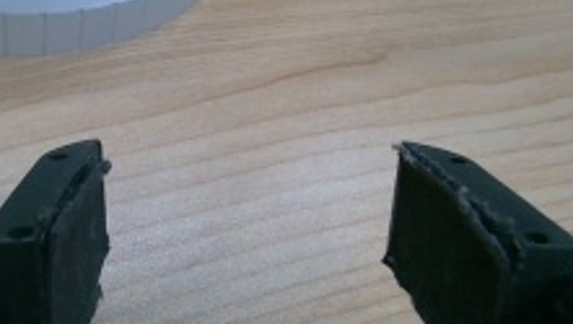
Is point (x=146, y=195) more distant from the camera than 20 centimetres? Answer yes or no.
no

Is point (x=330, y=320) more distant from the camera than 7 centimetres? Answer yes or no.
yes

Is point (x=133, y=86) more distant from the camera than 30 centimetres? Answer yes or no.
no

